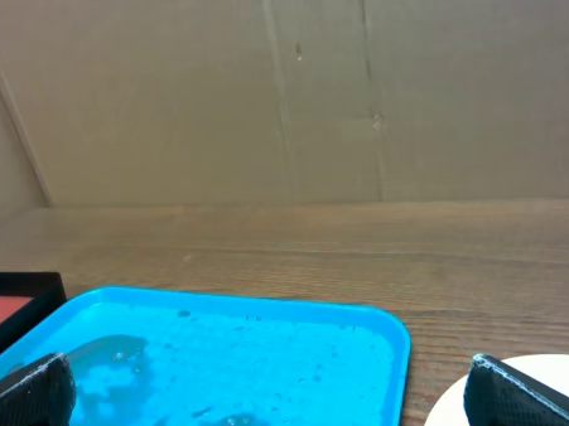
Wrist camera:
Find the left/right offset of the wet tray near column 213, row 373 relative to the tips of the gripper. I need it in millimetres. left by 49
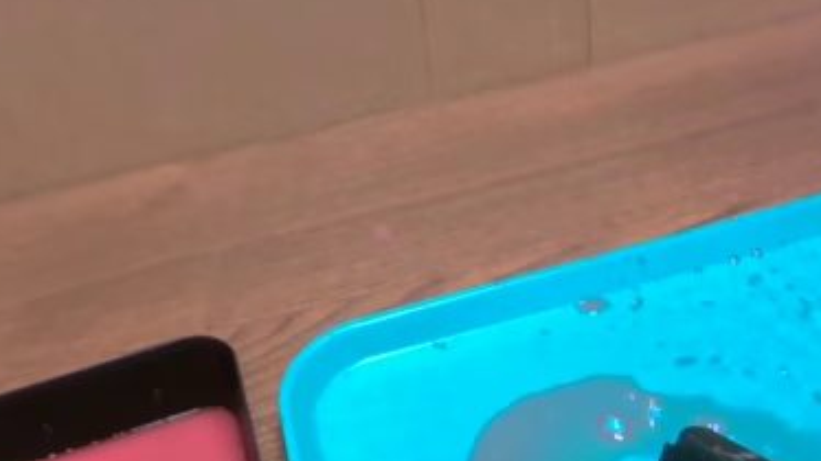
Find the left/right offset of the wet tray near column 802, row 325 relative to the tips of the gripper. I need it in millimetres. right by 219
